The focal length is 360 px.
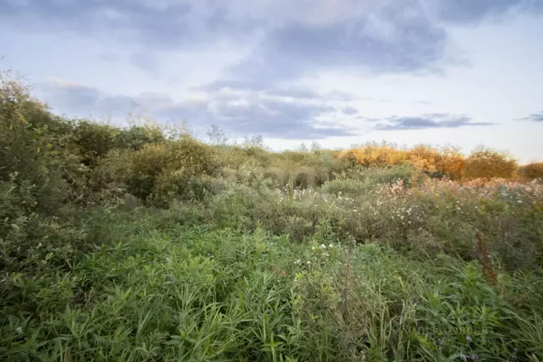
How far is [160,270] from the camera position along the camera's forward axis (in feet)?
11.3

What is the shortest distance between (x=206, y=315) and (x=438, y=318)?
1.78 meters

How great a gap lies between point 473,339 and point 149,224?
4134mm

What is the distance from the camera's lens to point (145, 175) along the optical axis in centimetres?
879

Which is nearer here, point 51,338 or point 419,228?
point 51,338

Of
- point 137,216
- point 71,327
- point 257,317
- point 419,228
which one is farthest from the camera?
point 137,216

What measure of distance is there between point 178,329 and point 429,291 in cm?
212

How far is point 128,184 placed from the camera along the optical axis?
345 inches

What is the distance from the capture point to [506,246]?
401 cm

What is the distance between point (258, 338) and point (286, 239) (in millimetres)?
1921

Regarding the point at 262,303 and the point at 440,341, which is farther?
the point at 262,303

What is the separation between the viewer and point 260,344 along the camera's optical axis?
2.67 metres

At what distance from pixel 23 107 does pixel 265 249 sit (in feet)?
11.7

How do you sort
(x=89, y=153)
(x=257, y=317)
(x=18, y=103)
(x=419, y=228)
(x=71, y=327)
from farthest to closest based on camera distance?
(x=89, y=153)
(x=419, y=228)
(x=18, y=103)
(x=257, y=317)
(x=71, y=327)

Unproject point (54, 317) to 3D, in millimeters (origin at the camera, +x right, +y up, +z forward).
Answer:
(-1637, -1027, 2690)

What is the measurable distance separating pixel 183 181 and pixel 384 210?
4835mm

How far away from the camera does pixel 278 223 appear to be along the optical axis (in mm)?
5698

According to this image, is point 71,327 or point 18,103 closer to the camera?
point 71,327

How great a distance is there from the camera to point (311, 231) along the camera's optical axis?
17.7 ft

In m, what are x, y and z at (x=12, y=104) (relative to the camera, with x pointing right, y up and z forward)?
(-2.73, 0.80, 3.76)

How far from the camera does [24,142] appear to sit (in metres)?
3.52

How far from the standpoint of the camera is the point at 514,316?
2885 millimetres

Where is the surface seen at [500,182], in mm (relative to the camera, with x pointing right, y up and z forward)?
(5165, -38, 8070)
